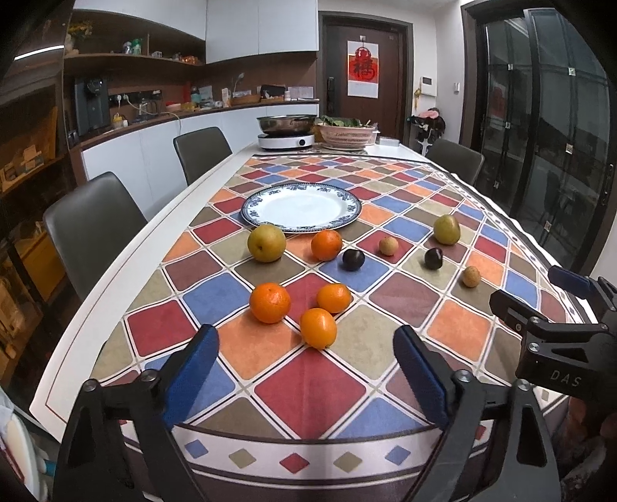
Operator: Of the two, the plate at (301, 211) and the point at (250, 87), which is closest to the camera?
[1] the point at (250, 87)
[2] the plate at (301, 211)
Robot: 2
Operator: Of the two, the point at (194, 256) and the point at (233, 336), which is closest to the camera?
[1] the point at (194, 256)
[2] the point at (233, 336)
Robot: 2
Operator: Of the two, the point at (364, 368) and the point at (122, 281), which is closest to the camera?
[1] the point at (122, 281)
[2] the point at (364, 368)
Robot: 2
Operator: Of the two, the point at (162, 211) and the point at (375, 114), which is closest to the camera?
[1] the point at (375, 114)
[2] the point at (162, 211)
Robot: 2
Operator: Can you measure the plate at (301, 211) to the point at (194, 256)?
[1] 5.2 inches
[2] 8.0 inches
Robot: 2
